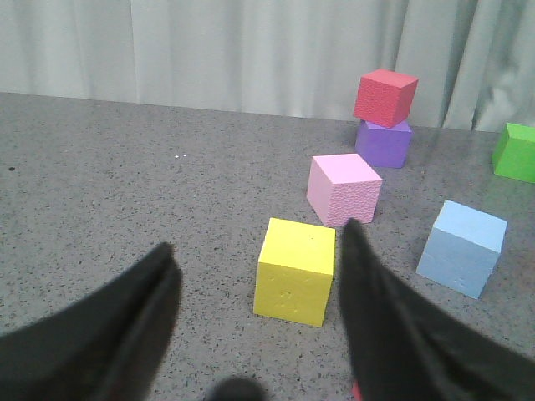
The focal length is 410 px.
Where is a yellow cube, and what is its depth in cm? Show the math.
Pixel: (296, 261)
Edge pixels: (286, 319), (303, 223)
Size in the image = √((303 - 286)² + (319 - 223)²) = 97 px
Actual size ≈ 8.3 cm
Depth = focal length × actual size / size in the image = 410 × 8.3 / 97 = 35.1 cm
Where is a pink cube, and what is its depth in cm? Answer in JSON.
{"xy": [344, 185], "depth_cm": 44.4}
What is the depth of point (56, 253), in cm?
40.2
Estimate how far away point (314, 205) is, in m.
0.49
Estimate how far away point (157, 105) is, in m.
0.74
